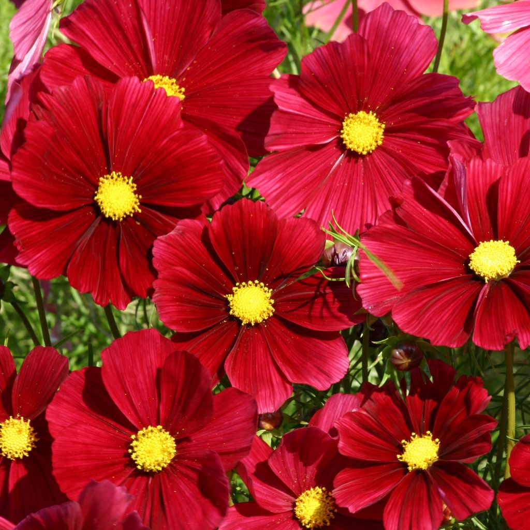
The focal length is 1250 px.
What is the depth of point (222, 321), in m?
0.431
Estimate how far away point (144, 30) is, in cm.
44.2
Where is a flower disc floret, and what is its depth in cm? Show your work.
Pixel: (117, 196)
Edge pixels: (107, 175), (126, 216)
Apparent size = √((126 − 107)² + (216 − 175)²) = 45 px
True size ≈ 1.5 cm
Depth = focal length × true size / apparent size = 1250 × 1.5 / 45 = 41.7 cm
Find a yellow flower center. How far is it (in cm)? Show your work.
Pixel: (250, 302)
Edge pixels: (226, 294), (273, 311)
Apparent size = √((273 − 226)² + (311 − 294)²) = 50 px
True size ≈ 1.7 cm
Depth = focal length × true size / apparent size = 1250 × 1.7 / 50 = 42.5 cm
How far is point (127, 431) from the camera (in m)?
0.420
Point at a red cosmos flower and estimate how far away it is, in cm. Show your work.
Pixel: (107, 185)
Edge pixels: (51, 278), (155, 90)
Apparent size = √((155 − 51)² + (278 − 90)²) = 215 px
True size ≈ 7.3 cm
Depth = focal length × true size / apparent size = 1250 × 7.3 / 215 = 42.4 cm
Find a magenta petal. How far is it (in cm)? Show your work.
Pixel: (136, 374)
Edge pixels: (135, 426), (137, 332)
Apparent size = √((137 − 135)² + (426 − 332)²) = 94 px
True size ≈ 3.1 cm
Depth = focal length × true size / apparent size = 1250 × 3.1 / 94 = 41.2 cm
